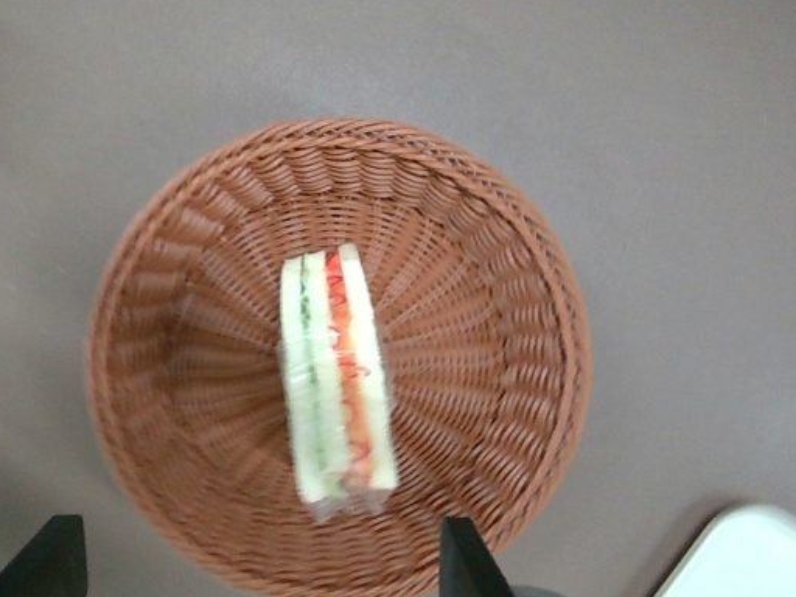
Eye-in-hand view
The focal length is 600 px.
- How should I move — left/right, up/down — so the gripper aims at the round woven wicker basket at pixel [482, 324]?
- 122 millimetres to the right, 21 millimetres up
- How far ahead along the tool axis is the round woven wicker basket at pixel [482, 324] from the TCP?
- 227 millimetres
